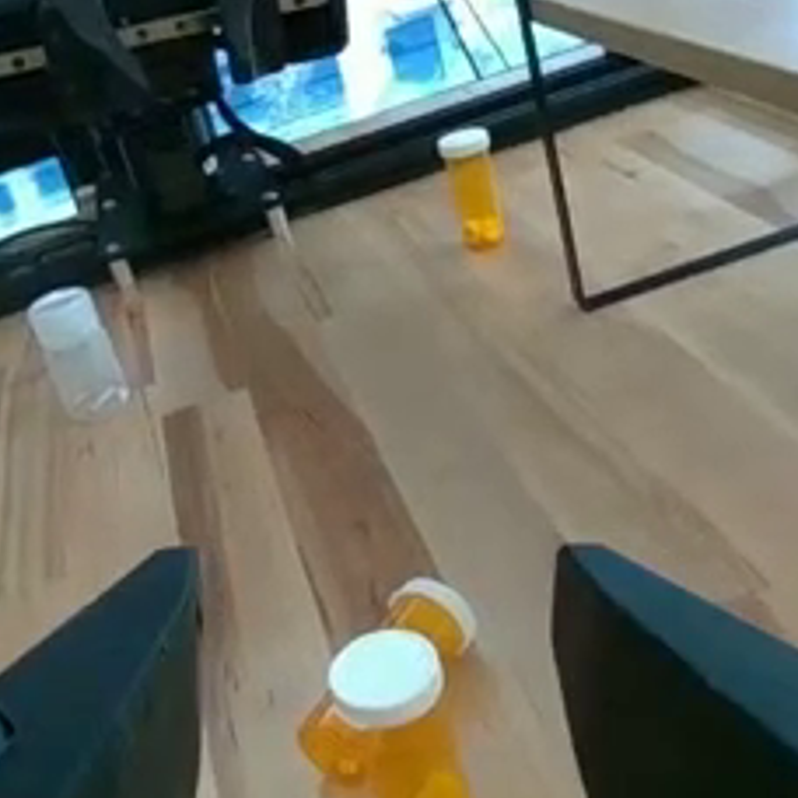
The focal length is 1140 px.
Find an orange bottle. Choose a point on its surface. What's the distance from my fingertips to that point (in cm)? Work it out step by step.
Where the fingertips would meet: at (400, 593), depth ≈ 10.9 cm
Orange bottle: at (386, 673), depth ≈ 26.7 cm
Ahead = object depth - fingertip depth = 26.7 - 10.9 = 15.8 cm
Right of the fingertips ≈ 1.2 cm
Down from the fingertips ≈ 4.6 cm
Distance = √(ahead² + right² + down²) = √(15.8² + 1.2² + 4.6²) = 16.5 cm
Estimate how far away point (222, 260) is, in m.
0.732
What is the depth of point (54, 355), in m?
0.562
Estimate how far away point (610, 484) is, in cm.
40.9
